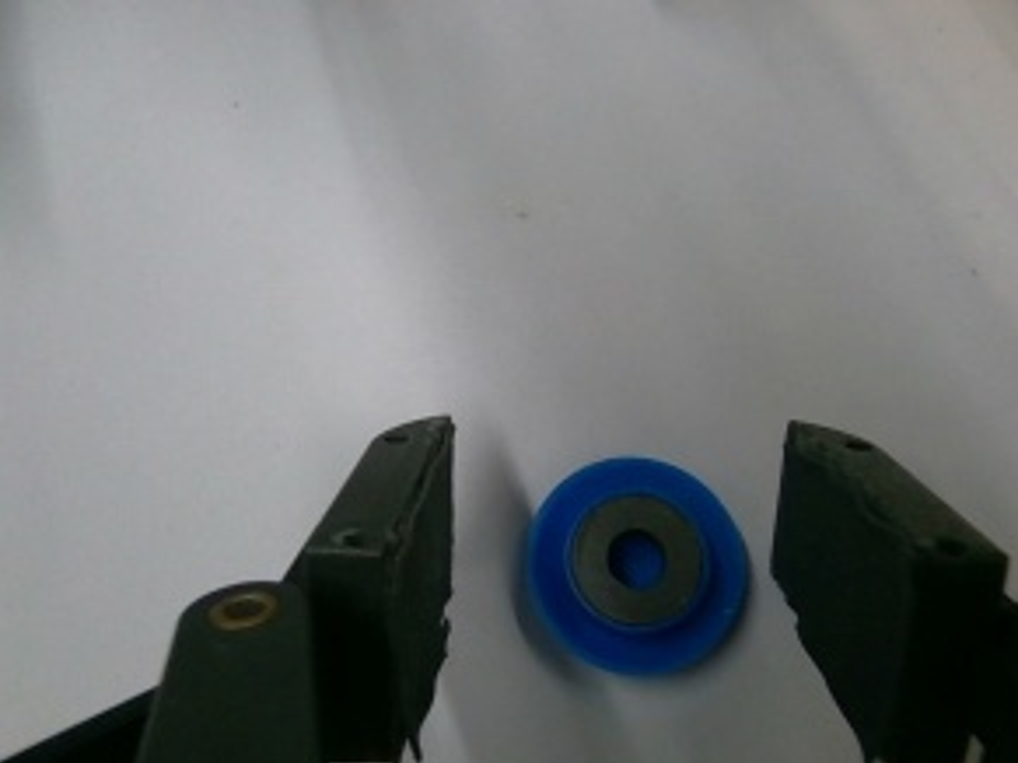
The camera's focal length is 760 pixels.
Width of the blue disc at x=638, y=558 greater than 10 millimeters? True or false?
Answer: true
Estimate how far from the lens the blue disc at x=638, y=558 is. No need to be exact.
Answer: About 10 centimeters.
